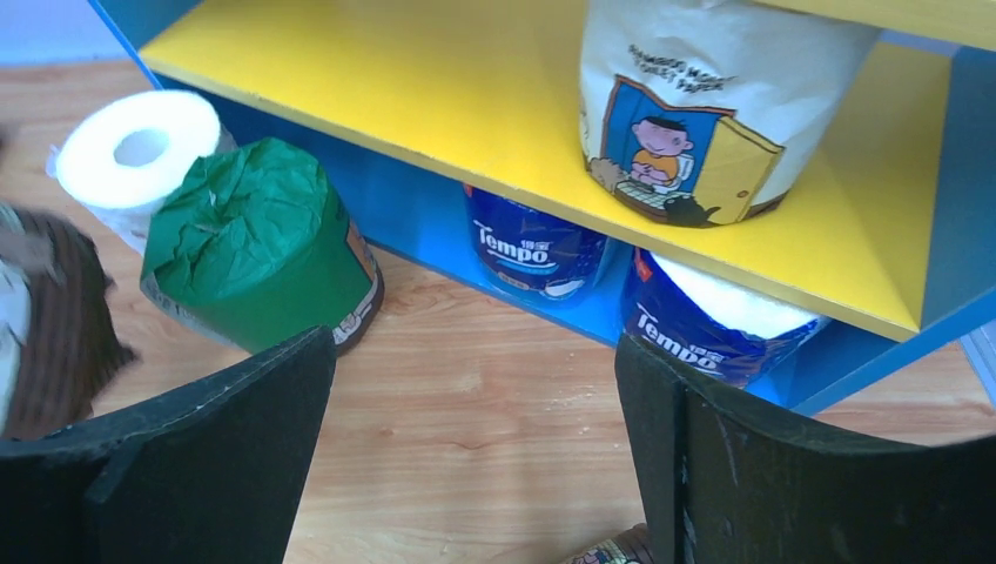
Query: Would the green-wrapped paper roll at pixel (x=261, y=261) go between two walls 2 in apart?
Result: no
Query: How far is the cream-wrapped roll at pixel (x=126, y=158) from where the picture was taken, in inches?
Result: 13.5 in
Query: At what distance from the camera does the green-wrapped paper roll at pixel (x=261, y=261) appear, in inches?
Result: 11.1 in
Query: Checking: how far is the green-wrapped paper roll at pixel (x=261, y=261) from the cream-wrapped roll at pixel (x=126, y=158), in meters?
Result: 0.157 m
